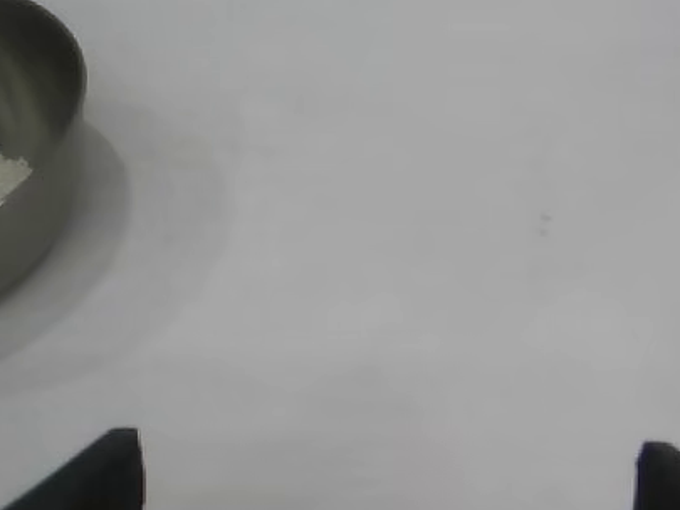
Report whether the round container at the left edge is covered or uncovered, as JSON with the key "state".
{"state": "uncovered"}
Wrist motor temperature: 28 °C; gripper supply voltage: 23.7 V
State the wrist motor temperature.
28 °C
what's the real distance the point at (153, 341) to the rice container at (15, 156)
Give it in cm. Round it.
Around 15 centimetres
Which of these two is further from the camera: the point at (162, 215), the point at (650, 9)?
The point at (650, 9)
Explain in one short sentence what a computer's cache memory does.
It keeps frequently used data close to the processor so it can be reached faster.
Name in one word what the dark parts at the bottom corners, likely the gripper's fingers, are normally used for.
Grasping
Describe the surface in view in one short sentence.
It is a plain, smooth, pale grey or white surface with a few faint marks.
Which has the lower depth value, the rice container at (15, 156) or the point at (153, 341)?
The point at (153, 341)
